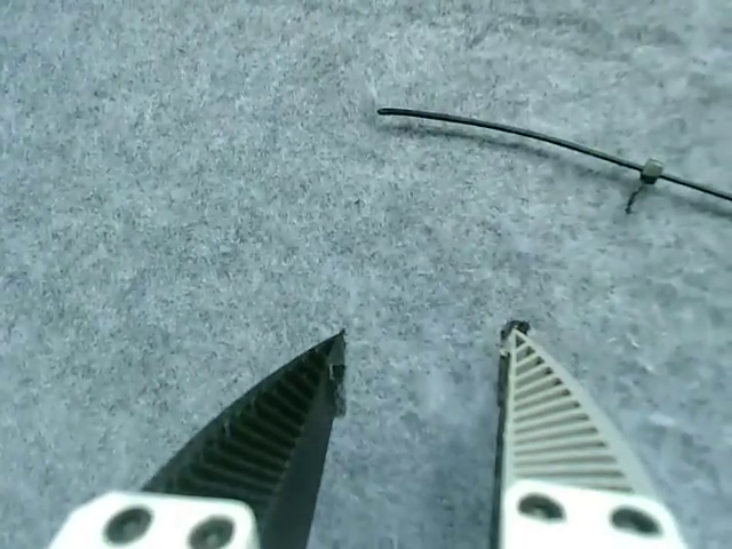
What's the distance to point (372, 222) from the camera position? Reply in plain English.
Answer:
The camera sees point (372, 222) at a depth of 6.1 inches.
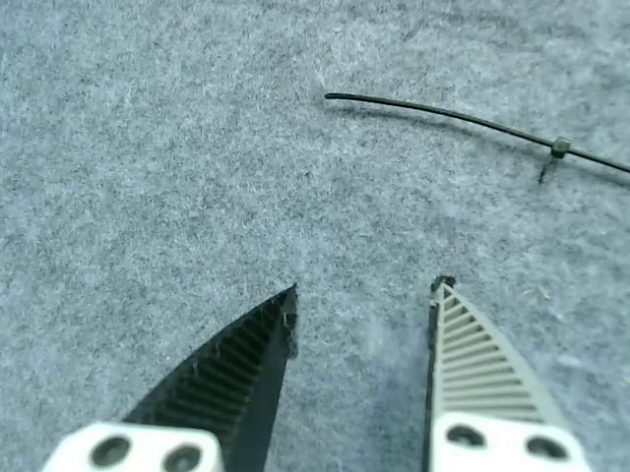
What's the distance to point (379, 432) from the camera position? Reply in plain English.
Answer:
The camera sees point (379, 432) at a depth of 5.4 inches.
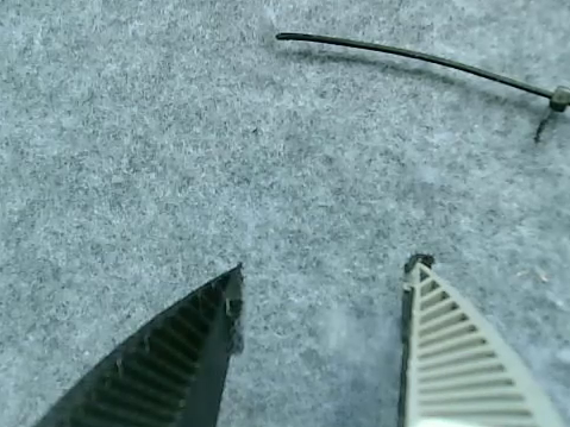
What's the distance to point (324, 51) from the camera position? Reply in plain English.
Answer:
The camera sees point (324, 51) at a depth of 6.1 inches.
